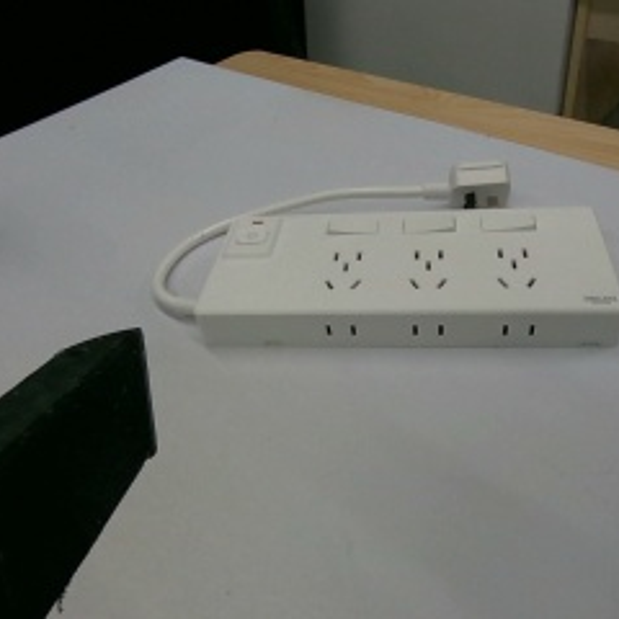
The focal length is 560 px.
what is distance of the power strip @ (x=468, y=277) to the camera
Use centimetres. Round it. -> ~29 centimetres.
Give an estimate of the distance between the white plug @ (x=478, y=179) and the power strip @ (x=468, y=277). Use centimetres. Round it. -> ~8 centimetres.
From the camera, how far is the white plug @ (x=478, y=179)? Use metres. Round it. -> ~0.34 metres.
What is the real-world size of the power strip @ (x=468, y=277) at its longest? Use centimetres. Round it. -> ~21 centimetres.
